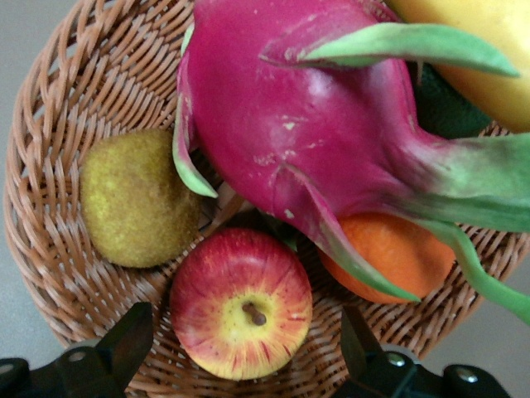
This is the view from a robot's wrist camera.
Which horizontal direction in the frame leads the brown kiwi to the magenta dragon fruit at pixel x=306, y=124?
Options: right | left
right
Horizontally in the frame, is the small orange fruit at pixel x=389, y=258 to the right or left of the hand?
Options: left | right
right
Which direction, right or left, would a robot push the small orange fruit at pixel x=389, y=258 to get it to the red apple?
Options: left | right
left
